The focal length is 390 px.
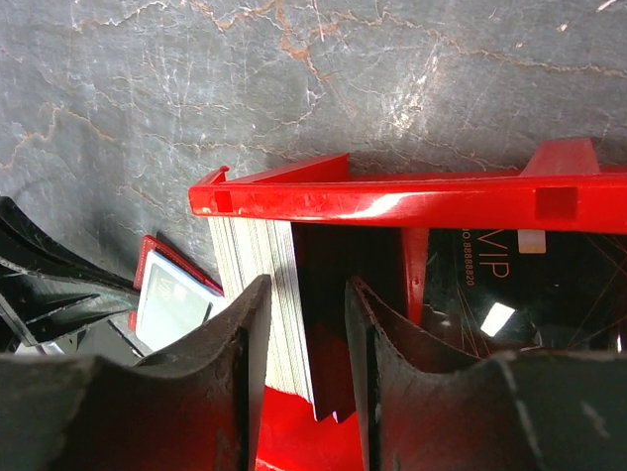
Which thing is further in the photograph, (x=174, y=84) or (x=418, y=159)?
(x=174, y=84)

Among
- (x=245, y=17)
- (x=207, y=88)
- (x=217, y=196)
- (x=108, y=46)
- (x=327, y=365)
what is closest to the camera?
(x=217, y=196)

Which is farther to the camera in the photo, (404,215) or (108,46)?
(108,46)

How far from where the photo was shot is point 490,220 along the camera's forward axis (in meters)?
0.081

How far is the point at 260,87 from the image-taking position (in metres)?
0.197

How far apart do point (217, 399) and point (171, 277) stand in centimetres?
22.1

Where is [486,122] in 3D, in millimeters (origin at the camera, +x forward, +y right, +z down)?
(147, 66, -43)

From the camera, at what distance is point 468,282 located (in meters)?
0.153

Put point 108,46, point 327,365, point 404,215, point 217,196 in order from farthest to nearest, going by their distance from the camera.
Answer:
point 108,46 → point 327,365 → point 217,196 → point 404,215

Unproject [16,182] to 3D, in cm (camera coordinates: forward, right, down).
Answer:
(38.9, -30.2, -5.3)

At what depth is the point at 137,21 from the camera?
0.229 meters

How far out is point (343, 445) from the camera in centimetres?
15.4

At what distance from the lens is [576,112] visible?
0.431 ft

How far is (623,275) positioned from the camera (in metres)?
0.125

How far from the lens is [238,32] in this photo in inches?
7.63

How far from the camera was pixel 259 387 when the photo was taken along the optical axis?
11.0 cm

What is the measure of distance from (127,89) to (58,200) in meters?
0.161

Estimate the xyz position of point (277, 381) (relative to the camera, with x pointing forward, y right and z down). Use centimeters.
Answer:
(15.9, -1.5, 6.0)

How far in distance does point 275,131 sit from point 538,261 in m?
0.133

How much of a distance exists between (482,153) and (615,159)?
0.042m

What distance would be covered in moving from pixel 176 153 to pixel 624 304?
0.772 ft

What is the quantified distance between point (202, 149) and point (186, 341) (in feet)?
0.552

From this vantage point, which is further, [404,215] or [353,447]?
[353,447]
